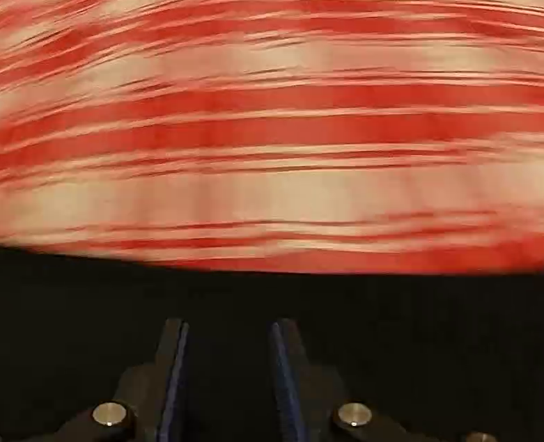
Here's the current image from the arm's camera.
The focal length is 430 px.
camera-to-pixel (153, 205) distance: 26.3cm
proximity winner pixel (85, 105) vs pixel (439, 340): pixel (439, 340)
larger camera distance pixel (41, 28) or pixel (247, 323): pixel (41, 28)
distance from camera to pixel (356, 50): 35.8cm
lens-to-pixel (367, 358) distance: 18.0cm
